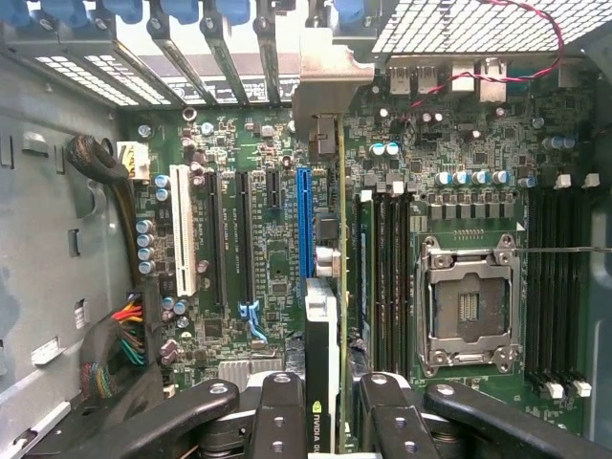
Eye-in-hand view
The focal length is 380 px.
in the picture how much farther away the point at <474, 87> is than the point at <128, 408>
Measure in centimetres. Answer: About 3.6cm
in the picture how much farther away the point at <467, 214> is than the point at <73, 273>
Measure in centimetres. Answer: About 6.2cm
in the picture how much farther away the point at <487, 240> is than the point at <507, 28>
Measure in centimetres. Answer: About 7.9cm
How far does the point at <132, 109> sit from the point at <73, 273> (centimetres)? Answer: About 11.3cm
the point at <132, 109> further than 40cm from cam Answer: Nope
